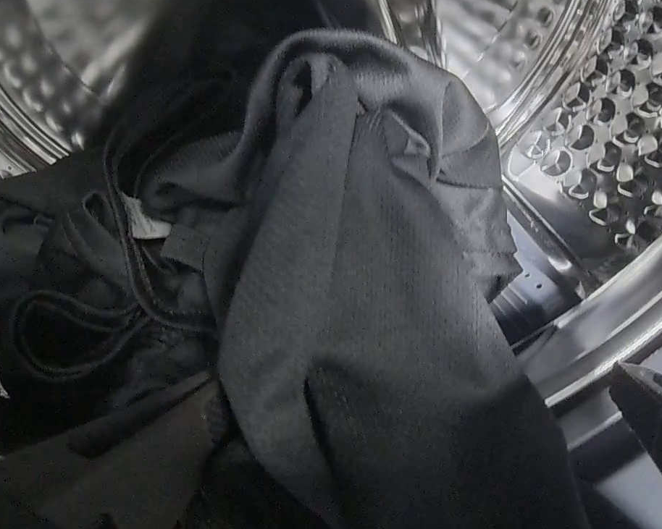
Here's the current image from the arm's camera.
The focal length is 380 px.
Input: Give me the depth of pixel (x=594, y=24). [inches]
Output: Its depth is about 7.7 in.
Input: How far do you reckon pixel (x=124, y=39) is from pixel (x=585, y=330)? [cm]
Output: Looks like 26.7 cm.
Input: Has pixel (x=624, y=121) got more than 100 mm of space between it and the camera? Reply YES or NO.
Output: YES
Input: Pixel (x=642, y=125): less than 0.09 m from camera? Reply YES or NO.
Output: NO
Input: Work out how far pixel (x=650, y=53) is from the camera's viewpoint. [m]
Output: It's 0.166 m away.
